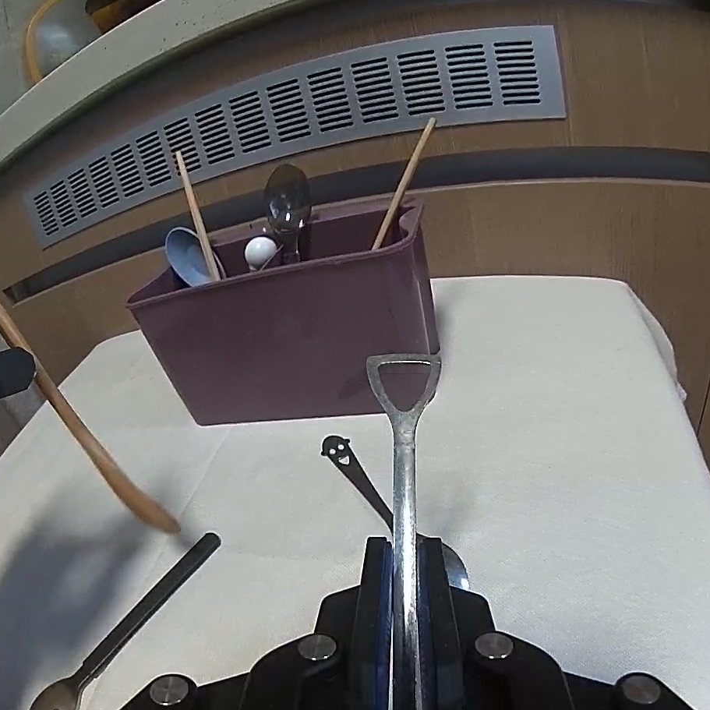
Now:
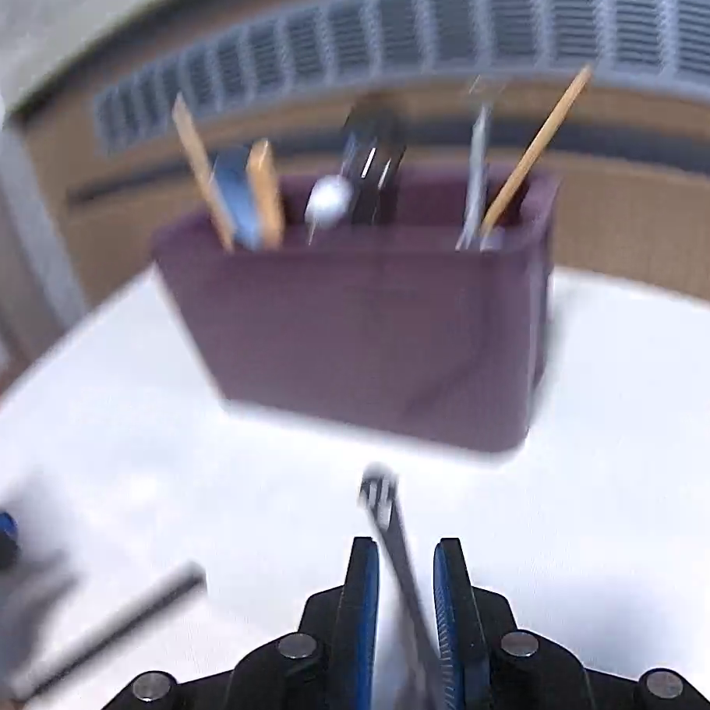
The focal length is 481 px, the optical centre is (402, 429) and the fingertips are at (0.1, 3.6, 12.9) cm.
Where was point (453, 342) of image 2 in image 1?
[366, 331]
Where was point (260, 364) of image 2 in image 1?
[224, 384]
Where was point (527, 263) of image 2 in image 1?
[409, 260]
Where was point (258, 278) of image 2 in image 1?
[217, 308]
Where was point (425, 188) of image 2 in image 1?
[329, 225]
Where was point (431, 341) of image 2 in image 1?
[352, 328]
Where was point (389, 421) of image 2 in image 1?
[329, 406]
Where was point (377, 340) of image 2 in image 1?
[309, 343]
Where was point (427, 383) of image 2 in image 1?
[352, 369]
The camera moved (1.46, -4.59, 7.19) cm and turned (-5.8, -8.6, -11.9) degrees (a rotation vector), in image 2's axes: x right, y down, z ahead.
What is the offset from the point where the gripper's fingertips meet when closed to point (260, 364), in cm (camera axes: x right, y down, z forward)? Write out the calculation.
Same point in image 1: (224, 384)
Lens distortion: small
With the camera's turn undone = (224, 384) rotated by (5.8, 8.6, 11.9) degrees = (317, 310)
Shift in x = 317 - 260 = 57 px
Pixels from centre = 317 - 402 = -85 px
Depth = (focal length × move right - pixels from centre × move ahead) / shift = (481 × 1.46 - (-85) × 7.19) / 57 = (702.26 - (-611.15)) / 57 = 1313.41 / 57 = 23.0 cm
Right of the camera ≈ -7.1 cm
Down from the camera ≈ -3.2 cm
From the fingertips = (right, down, depth) - fingertips = (-7.1, -3.2, 23.0) - (0.1, 3.6, 12.9) = (-7.2, -6.8, 10.1) cm
Between the fingers? no
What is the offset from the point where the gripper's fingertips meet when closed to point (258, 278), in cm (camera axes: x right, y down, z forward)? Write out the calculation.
Same point in image 1: (217, 308)
Lens distortion: large, but it has little effect on this depth
With the camera's turn undone = (217, 308) rotated by (5.8, 8.6, 11.9) degrees = (324, 233)
Shift in x = 324 - 258 = 66 px
Pixels from centre = 324 - 402 = -78 px
Depth = (focal length × move right - pixels from centre × move ahead) / shift = (481 × 1.46 - (-78) × 7.19) / 66 = (702.26 - (-560.82)) / 66 = 1263.08 / 66 = 19.1 cm
Right of the camera ≈ -6.2 cm
Down from the camera ≈ -6.4 cm
From the fingertips = (right, down, depth) - fingertips = (-6.2, -6.4, 19.1) - (0.1, 3.6, 12.9) = (-6.3, -10.0, 6.2) cm
Between the fingers? no
